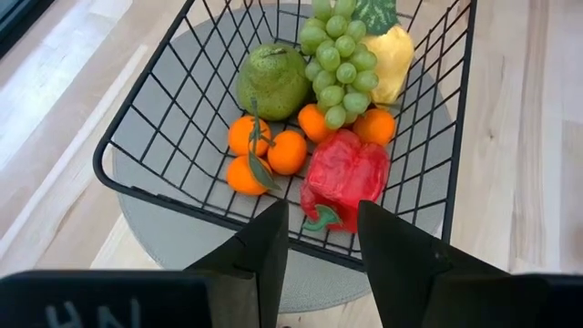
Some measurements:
<question>From this vantage point, how far off is the red bell pepper seen at (346,178) in meters? Format: JSON</question>
<answer>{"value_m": 0.249}</answer>
<question>Are the camera and the pear seen at (271,81) separated by more than 0.5m? Format: JSON</question>
<answer>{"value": false}</answer>
<question>Is distance camera to the surface at (43,228) smaller than 0.1m? Format: JSON</question>
<answer>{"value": false}</answer>
